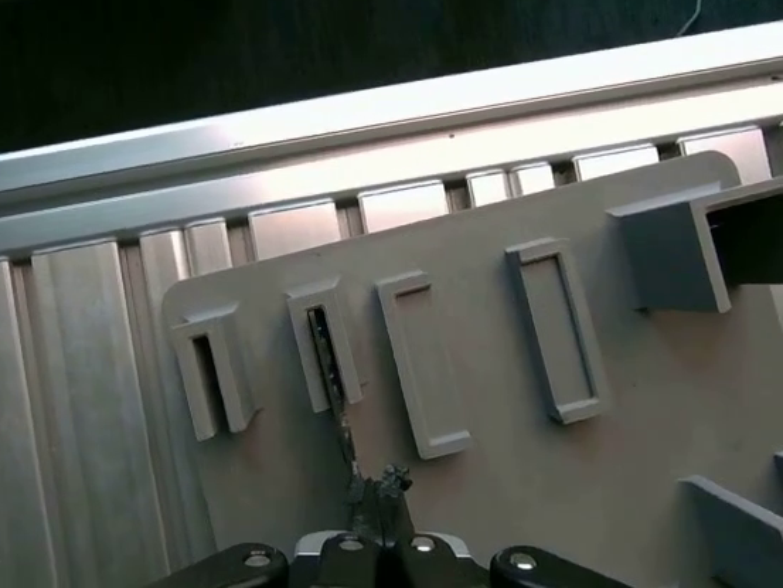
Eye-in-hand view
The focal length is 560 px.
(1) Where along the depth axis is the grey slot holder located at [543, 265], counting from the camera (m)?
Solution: approx. 0.185 m
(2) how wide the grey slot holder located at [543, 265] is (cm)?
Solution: approx. 2.0 cm
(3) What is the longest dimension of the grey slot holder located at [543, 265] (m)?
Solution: approx. 0.059 m
